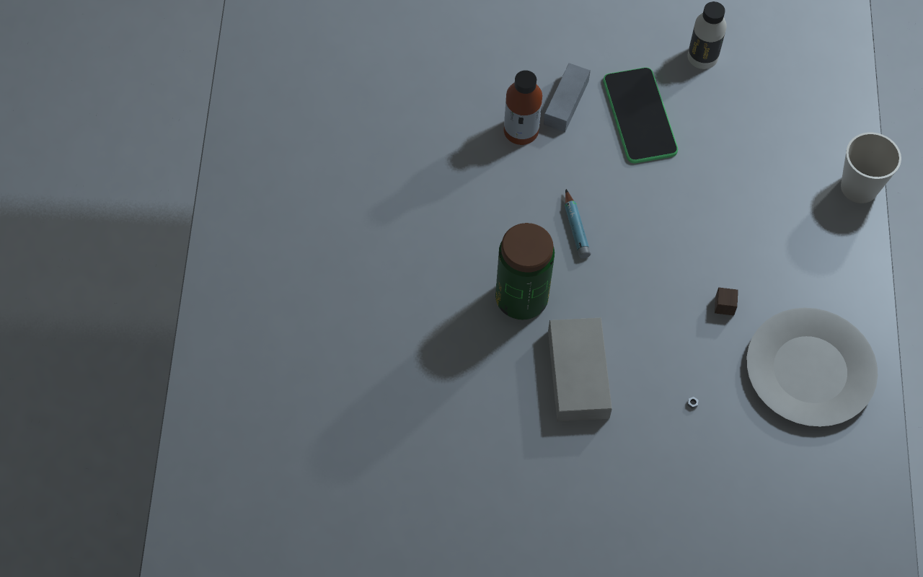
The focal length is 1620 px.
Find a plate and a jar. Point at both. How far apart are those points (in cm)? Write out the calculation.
Plate: pixel (812, 366), depth ≈ 216.3 cm
Jar: pixel (524, 271), depth ≈ 207.2 cm
Difference across the image ≈ 40.7 cm
Depth difference = 216.3 − 207.2 = 9.1 cm
Distance = √(difference across the image² + depth difference²) = √(40.7² + 9.1²) = 41.7 cm
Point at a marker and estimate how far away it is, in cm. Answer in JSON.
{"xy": [577, 226], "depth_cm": 224.3}
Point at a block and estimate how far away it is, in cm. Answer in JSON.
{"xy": [726, 301], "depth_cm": 218.1}
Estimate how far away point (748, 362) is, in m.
2.153
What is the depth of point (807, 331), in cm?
218.5
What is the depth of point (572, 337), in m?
2.144
